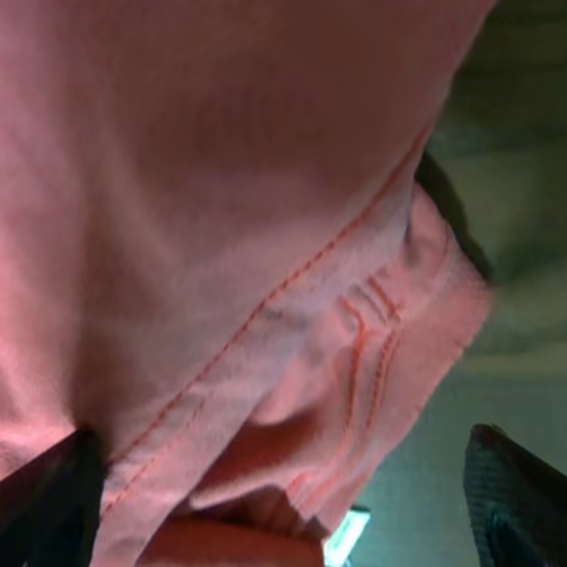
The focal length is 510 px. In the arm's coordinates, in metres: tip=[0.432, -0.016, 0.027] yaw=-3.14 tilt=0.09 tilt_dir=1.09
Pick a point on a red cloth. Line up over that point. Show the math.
Red cloth: at (117, 243)
Spot straight below the gripper: (283, 373)
Offset right in the image ≈ -0.034 m
Offset up in the image ≈ 0.033 m
Image right, in the arm's axes = (cos(yaw), sin(yaw)) = (cos(-3.14), sin(-3.14)) = (-1.000, -0.002)
Image up, in the arm's axes = (-sin(yaw), cos(yaw)) = (0.002, -1.000)
Move = offset right × image right + offset up × image up = -0.034 × (-1.000, -0.002) + 0.033 × (0.002, -1.000) = (0.034, -0.033) m
Goal = tip + move = (0.432, -0.016) + (0.034, -0.033) = (0.466, -0.049) m
Length of the move = √(0.034² + (-0.033)²) = 0.047 m
Already lined up (within 0.02 m)? 0.047 ≥ 0.02, so no
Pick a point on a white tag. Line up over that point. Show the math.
White tag: at (352, 528)
Spot straight below the gripper: (283, 373)
Offset right in the image ≈ 0.022 m
Offset up in the image ≈ -0.072 m
Image right, in the arm's axes = (cos(yaw), sin(yaw)) = (cos(-3.14), sin(-3.14)) = (-1.000, -0.002)
Image up, in the arm's axes = (-sin(yaw), cos(yaw)) = (0.002, -1.000)
Move = offset right × image right + offset up × image up = 0.022 × (-1.000, -0.002) + (-0.072) × (0.002, -1.000) = (-0.022, 0.072) m
Goal = tip + move = (0.432, -0.016) + (-0.022, 0.072) = (0.410, 0.056) m
Length of the move = √((-0.022)² + 0.072²) = 0.075 m
Already lined up (within 0.02 m)? 0.075 ≥ 0.02, so no
